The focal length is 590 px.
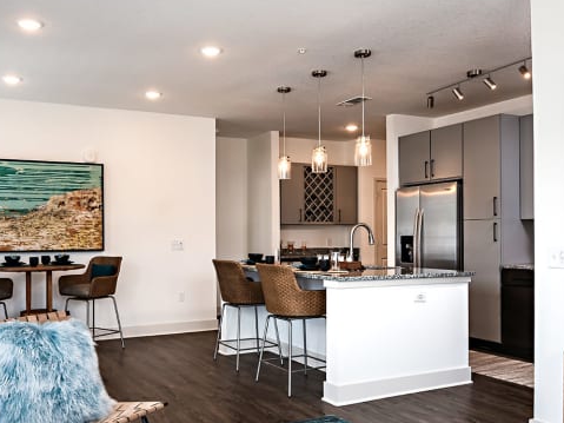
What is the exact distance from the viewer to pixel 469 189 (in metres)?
6.49

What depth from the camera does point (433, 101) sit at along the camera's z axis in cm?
679

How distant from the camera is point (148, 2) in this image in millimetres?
3725

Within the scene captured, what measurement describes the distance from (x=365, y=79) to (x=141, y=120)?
2760mm

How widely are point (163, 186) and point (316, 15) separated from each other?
362 cm

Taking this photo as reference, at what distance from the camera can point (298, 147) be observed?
9155 millimetres

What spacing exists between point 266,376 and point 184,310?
2613 millimetres

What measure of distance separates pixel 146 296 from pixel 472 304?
12.0 ft

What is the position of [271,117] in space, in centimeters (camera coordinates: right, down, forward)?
(-16, -119, 755)

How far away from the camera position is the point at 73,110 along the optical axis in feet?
21.5

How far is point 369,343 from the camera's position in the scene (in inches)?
171

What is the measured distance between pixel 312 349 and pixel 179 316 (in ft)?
8.20

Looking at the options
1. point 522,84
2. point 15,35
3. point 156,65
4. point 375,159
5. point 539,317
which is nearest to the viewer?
point 539,317

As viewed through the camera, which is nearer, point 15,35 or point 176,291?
point 15,35

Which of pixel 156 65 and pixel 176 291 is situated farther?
pixel 176 291

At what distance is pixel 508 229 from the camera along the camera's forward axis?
619 centimetres

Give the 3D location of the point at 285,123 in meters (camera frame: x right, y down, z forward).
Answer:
(0.02, -1.18, 7.97)

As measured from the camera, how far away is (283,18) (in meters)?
4.08

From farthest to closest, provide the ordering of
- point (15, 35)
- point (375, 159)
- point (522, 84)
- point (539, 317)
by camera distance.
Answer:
1. point (375, 159)
2. point (522, 84)
3. point (15, 35)
4. point (539, 317)

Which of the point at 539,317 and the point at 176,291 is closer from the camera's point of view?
the point at 539,317

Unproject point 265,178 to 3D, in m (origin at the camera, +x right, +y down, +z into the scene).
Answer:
(-0.26, -0.47, 8.50)

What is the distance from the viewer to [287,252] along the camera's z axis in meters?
8.72

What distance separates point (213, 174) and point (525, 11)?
13.8 feet
